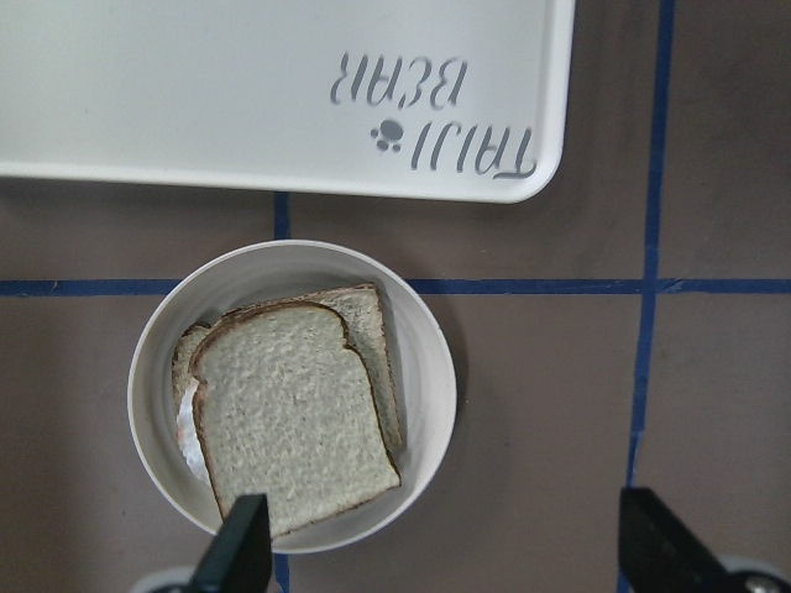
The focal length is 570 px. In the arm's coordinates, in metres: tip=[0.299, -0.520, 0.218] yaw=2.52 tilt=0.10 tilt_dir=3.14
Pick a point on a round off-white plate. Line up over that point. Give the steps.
Round off-white plate: at (278, 268)
Spot straight below the gripper: (392, 369)
Error right in the picture ≈ -0.069 m
Error up in the picture ≈ 0.066 m
Picture right, in the arm's axes = (cos(yaw), sin(yaw)) = (cos(2.52), sin(2.52)) = (-0.813, 0.582)
Picture up, in the arm's axes = (-sin(yaw), cos(yaw)) = (-0.582, -0.813)
Move = error right × picture right + error up × picture up = -0.069 × (-0.813, 0.582) + 0.066 × (-0.582, -0.813) = (0.018, -0.094) m
Goal = tip + move = (0.299, -0.520) + (0.018, -0.094) = (0.317, -0.614) m
Length of the move = √(0.018² + (-0.094)²) = 0.096 m
Lined up to begin with (within 0.02 m)? 0.096 ≥ 0.02, so no
